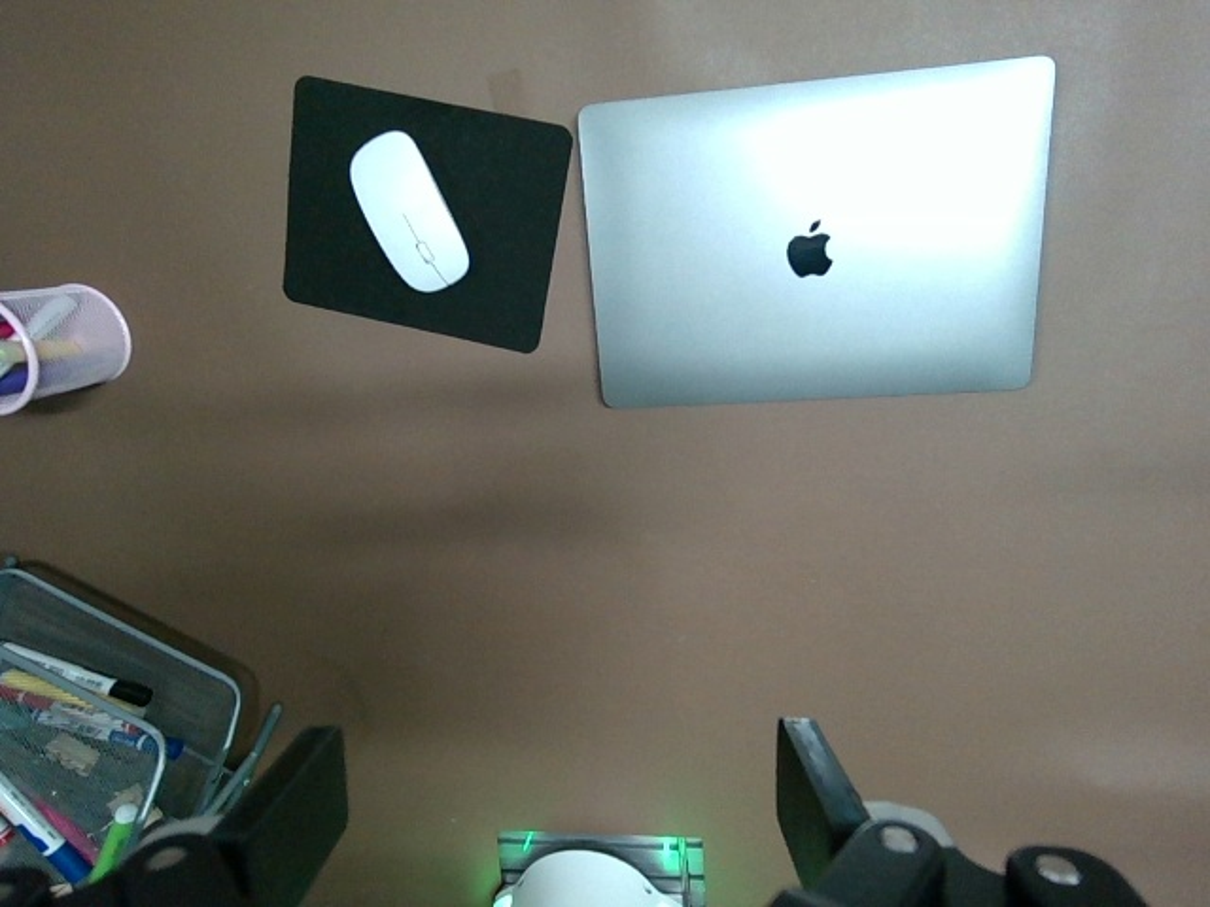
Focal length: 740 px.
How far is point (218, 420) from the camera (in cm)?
61.3
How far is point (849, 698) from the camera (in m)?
0.608
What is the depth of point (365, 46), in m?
0.509
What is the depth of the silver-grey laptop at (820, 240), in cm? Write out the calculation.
True span ≈ 30.3 cm
Edges: (590, 260), (1042, 221)
Span in the image = √((1042 - 590)² + (260 - 221)²) = 454 px
Distance = focal length · true span / span in the image = 740 · 30.3 / 454 = 49.4 cm
